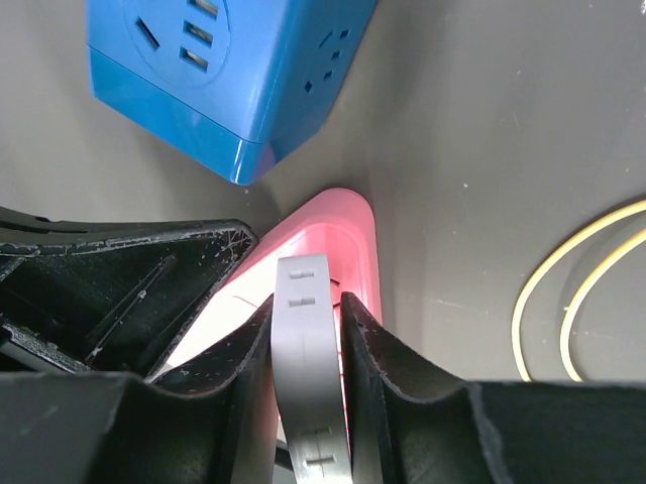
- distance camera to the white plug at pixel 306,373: 10 centimetres
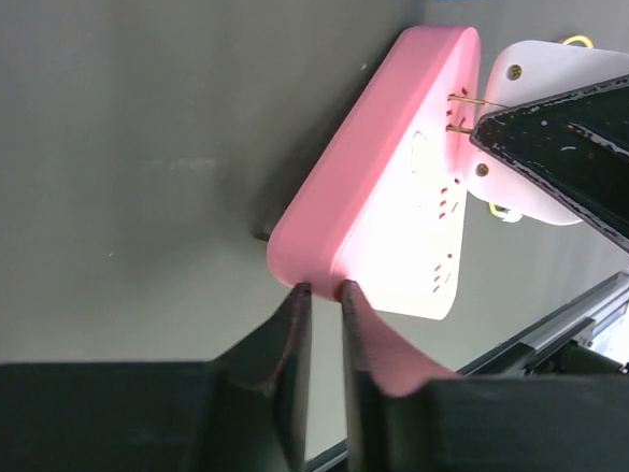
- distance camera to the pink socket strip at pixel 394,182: 16 centimetres
